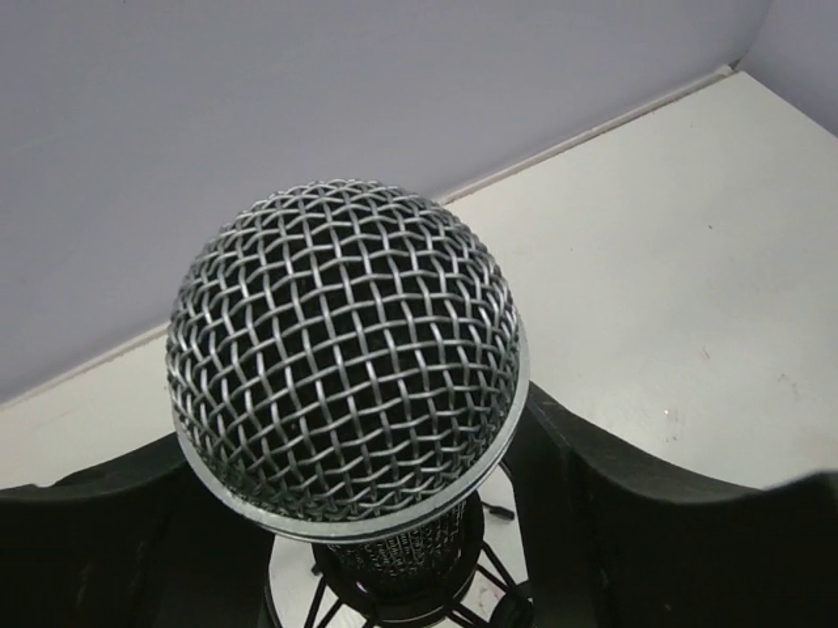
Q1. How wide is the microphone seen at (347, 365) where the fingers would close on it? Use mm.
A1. roughly 58 mm

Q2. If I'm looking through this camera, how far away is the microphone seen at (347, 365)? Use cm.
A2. roughly 7.3 cm

